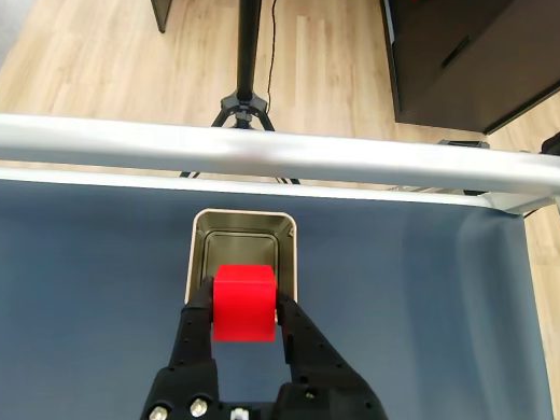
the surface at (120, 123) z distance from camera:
218 mm
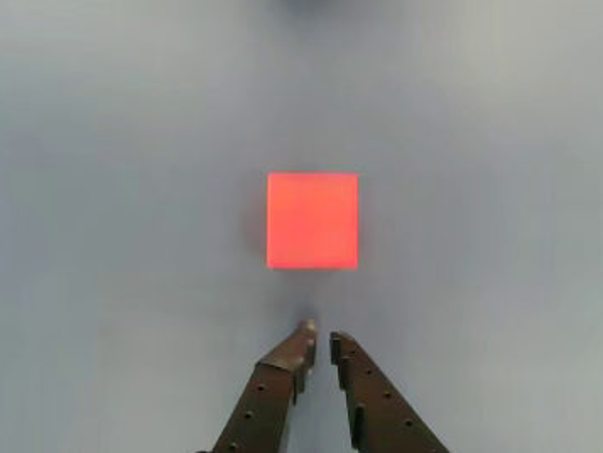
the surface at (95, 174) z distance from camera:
183 mm
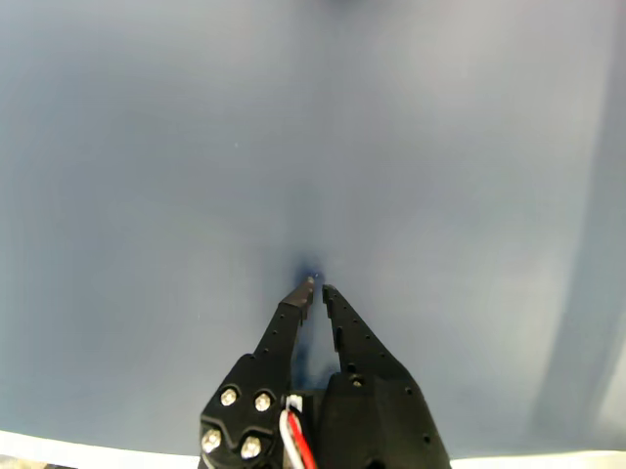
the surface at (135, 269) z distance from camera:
160 mm
